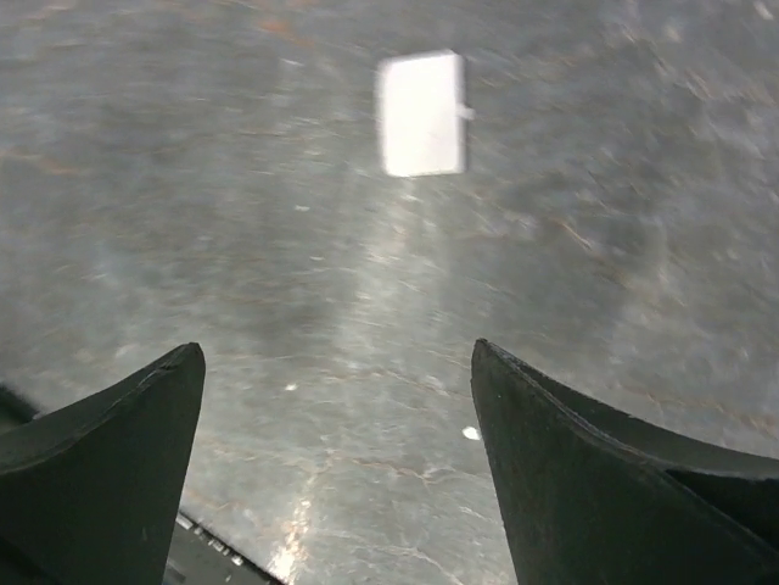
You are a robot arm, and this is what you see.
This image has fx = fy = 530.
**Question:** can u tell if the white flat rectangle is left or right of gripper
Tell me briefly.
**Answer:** Should be right.

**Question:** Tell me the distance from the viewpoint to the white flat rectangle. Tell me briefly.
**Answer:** The white flat rectangle sits about 22.8 cm away.

